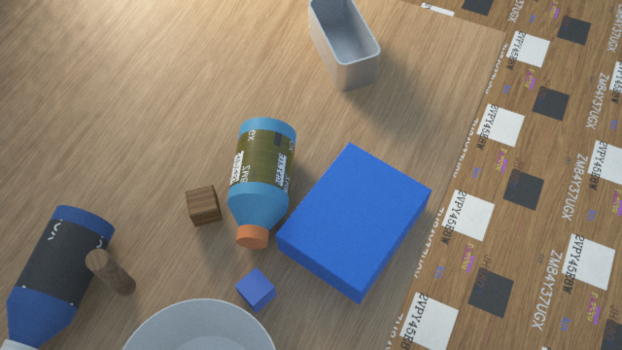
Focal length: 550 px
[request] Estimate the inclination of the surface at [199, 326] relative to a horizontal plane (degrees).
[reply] 67
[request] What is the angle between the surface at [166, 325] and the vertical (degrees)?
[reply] 22
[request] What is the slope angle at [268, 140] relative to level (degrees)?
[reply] 13
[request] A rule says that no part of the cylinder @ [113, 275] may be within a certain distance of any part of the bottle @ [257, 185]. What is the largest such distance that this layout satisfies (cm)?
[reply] 11
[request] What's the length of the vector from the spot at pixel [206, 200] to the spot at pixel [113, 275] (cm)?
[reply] 11
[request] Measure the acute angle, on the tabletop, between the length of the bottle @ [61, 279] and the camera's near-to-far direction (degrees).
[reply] 18
